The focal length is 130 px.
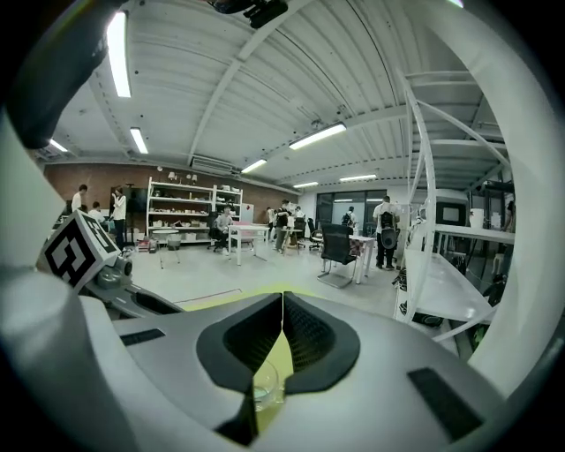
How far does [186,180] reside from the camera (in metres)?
3.422

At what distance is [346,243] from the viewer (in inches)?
71.06

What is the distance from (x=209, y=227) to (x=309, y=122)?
3740 mm

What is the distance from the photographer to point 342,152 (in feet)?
9.891

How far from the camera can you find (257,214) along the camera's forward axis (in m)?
5.167

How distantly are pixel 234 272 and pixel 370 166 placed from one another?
169.84 inches

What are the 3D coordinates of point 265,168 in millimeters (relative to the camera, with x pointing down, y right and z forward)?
(-2146, -659, 4625)

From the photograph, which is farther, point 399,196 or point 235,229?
point 399,196

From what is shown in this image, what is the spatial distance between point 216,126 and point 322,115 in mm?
2079

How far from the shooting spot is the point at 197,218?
3.847 metres

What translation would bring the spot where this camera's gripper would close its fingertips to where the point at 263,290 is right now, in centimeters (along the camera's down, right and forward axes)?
(25.3, -8.7, 48.8)

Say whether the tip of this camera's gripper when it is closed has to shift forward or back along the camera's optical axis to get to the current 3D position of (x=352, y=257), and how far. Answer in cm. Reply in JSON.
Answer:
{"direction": "forward", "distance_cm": 187.8}

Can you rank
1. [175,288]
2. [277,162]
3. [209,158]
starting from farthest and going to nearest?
[277,162], [209,158], [175,288]

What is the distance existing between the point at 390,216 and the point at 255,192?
447.3cm

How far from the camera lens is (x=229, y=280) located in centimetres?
189.8

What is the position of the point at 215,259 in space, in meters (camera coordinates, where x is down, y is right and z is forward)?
(0.738, -1.491, 2.721)

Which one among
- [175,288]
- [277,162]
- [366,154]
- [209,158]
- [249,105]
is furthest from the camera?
[277,162]

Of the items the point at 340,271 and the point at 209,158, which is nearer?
the point at 340,271

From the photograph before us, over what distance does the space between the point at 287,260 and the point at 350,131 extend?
3111mm

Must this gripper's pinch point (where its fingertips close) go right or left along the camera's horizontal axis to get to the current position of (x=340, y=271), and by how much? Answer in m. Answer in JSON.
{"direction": "right", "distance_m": 1.125}

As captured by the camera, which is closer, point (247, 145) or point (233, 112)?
point (233, 112)

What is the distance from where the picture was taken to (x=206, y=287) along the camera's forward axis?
5.213 feet

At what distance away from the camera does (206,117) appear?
1.668m

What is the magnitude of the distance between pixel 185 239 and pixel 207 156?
2.593m

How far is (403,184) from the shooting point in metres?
3.431

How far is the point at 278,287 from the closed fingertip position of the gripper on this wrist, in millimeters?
588

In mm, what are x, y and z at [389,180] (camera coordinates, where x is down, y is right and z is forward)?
(-1579, 3637, 3714)
